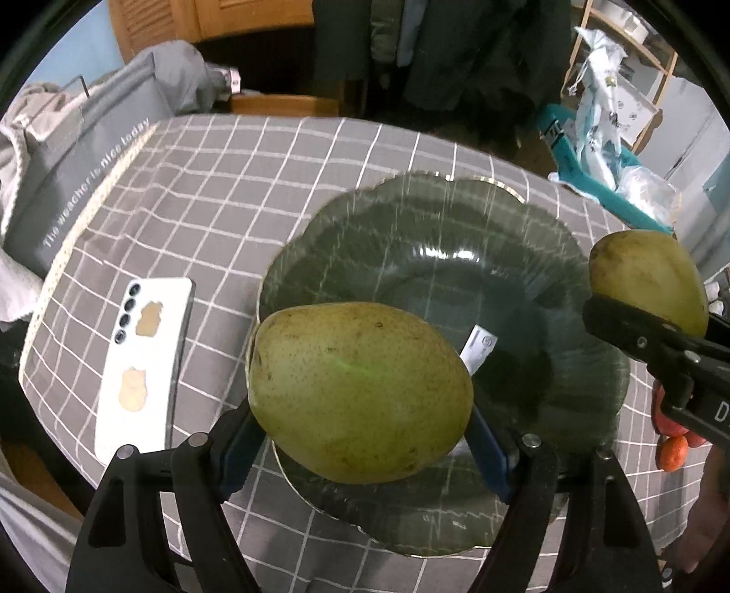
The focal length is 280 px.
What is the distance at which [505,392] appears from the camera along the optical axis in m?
0.172

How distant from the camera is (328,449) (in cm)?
6.8

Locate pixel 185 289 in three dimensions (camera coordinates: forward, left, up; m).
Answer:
(0.188, 0.140, 0.014)

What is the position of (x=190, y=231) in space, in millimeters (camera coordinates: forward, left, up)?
(215, 159, 70)

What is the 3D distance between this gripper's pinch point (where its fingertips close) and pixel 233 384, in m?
0.099

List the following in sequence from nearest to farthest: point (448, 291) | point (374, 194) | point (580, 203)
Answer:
point (374, 194), point (448, 291), point (580, 203)

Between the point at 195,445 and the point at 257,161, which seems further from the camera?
the point at 257,161

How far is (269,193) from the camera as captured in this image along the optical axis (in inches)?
9.12

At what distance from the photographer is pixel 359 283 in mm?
190

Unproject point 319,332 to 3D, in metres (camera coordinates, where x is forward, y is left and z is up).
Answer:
(0.074, 0.012, -0.007)

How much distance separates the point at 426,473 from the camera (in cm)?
15.4

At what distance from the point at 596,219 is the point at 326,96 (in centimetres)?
62.3

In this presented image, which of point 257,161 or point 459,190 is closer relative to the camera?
point 459,190

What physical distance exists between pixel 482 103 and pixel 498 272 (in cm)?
47.0

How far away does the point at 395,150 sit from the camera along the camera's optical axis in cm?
23.8

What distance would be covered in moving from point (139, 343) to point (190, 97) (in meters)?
0.568

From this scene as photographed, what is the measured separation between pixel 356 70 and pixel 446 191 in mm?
400

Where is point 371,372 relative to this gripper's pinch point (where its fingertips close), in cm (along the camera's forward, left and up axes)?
(-6.1, -0.2, 1.8)

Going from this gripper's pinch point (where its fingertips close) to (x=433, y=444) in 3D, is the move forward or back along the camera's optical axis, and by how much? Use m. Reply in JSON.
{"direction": "back", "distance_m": 0.057}

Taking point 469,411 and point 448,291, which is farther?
point 448,291

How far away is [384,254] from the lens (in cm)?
19.5

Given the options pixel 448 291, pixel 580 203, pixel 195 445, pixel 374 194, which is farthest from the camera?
pixel 580 203

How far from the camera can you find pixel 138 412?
139 millimetres

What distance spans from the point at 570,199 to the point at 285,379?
0.327 m

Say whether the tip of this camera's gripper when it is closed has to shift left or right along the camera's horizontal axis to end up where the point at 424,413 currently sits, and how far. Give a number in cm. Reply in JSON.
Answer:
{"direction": "right", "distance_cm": 1.7}

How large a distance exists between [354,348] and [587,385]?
19.6 cm

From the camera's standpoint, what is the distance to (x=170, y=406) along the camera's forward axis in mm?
150
